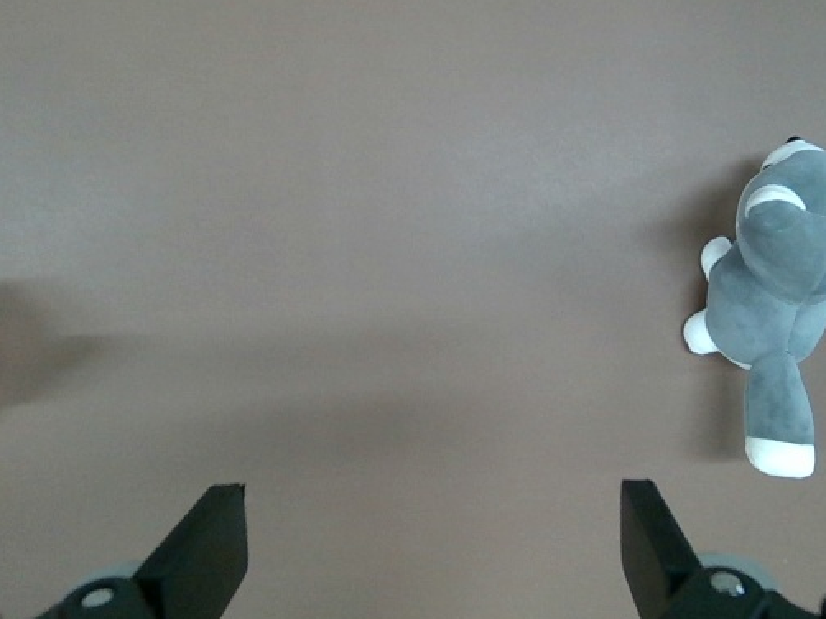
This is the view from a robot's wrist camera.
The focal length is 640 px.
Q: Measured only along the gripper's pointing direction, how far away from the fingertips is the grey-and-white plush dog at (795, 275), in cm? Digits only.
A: 31.7
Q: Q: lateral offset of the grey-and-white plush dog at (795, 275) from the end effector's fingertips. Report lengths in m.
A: right by 0.255
